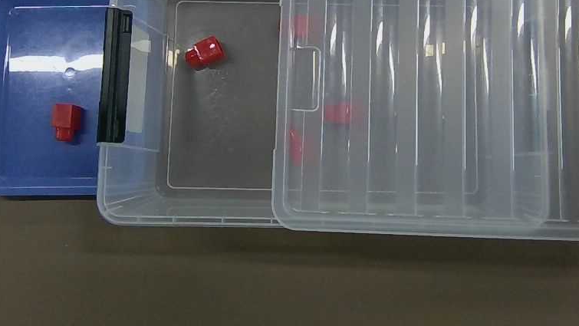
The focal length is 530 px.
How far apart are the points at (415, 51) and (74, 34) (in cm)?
56.0
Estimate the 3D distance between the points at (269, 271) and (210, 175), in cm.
17.8
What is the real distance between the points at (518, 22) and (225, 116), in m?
0.461
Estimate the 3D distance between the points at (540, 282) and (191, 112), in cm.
61.3
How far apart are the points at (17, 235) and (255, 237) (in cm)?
37.8
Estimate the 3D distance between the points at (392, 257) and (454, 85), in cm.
31.4
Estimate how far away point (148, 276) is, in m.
0.825
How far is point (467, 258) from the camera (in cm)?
83.1
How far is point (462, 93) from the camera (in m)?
0.678
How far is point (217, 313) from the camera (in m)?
0.816
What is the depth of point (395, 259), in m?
0.832
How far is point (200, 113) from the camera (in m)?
0.852
